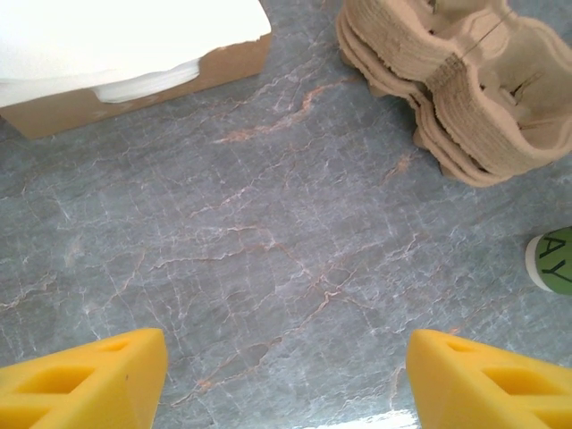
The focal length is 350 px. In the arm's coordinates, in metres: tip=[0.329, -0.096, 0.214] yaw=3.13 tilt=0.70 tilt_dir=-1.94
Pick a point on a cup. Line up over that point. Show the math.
Cup: pixel (549, 250)
Spot straight below the gripper: (220, 305)
Offset right in the image: about 0.310 m
Offset up in the image: about 0.044 m
Image right, in the arm's axes = (cos(yaw), sin(yaw)) = (cos(3.13), sin(3.13)) = (-1.000, 0.012)
Image up, in the arm's axes = (-sin(yaw), cos(yaw)) = (-0.012, -1.000)
Move = offset right * image right + offset up * image up = 0.310 * (-1.000, 0.012) + 0.044 * (-0.012, -1.000) = (-0.311, -0.040) m
New position = tip + move = (0.329, -0.096) + (-0.311, -0.040) = (0.018, -0.136) m
Length of the move = sqrt((-0.311)^2 + (-0.040)^2) = 0.314 m
Lined up before moving (within 0.02 m)? 0.314 >= 0.02, so no
